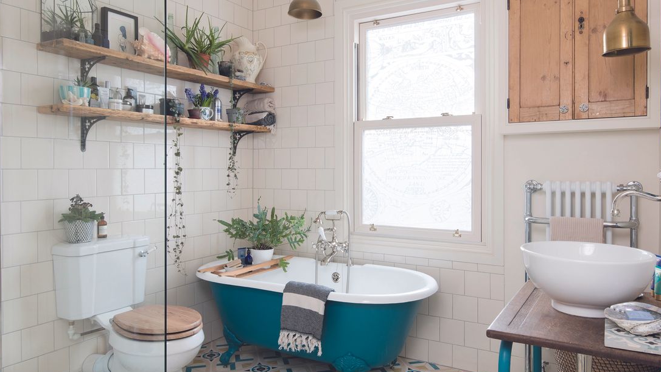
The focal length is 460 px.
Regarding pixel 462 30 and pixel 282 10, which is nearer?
pixel 462 30

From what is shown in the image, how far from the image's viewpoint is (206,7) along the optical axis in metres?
3.55

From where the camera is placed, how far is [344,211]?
11.0 feet

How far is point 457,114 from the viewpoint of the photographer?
312 cm

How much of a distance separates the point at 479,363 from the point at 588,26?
217cm

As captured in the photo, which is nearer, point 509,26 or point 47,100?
point 47,100

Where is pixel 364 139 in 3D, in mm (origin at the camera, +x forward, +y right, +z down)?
(3450, 261, -350)

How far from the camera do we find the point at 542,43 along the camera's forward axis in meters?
2.67

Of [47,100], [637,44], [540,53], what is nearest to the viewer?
[47,100]

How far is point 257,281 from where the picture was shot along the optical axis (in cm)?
289

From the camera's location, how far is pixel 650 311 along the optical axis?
139cm

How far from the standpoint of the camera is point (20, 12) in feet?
4.39

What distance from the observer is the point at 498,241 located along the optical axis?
9.53 feet

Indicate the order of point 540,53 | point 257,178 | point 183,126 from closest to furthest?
1. point 540,53
2. point 183,126
3. point 257,178

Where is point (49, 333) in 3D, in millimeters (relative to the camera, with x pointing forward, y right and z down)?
(1355, -808, 424)

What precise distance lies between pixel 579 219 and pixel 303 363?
78.7 inches

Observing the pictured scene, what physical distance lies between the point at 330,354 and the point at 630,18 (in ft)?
7.49

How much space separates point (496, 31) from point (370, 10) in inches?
37.6

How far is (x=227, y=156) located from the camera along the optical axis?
12.3 feet

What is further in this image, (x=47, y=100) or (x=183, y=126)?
(x=183, y=126)

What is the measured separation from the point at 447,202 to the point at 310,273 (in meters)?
1.13

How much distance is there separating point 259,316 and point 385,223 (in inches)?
43.8

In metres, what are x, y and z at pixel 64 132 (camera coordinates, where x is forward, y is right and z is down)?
(1.34, -0.76, -0.15)
